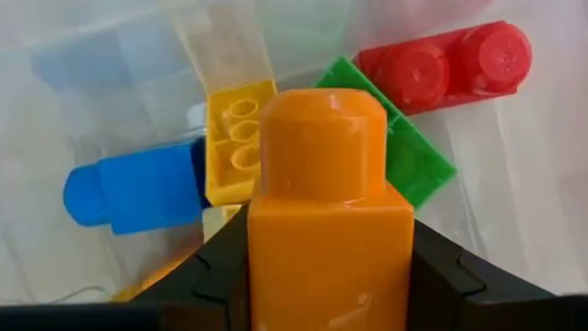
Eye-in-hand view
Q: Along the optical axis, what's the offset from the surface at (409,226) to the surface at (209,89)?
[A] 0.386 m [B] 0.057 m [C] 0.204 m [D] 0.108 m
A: D
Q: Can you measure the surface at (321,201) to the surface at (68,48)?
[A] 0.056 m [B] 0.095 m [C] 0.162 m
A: C
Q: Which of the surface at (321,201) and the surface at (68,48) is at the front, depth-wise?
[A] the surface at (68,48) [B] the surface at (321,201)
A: B
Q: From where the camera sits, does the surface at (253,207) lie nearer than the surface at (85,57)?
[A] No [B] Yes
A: B
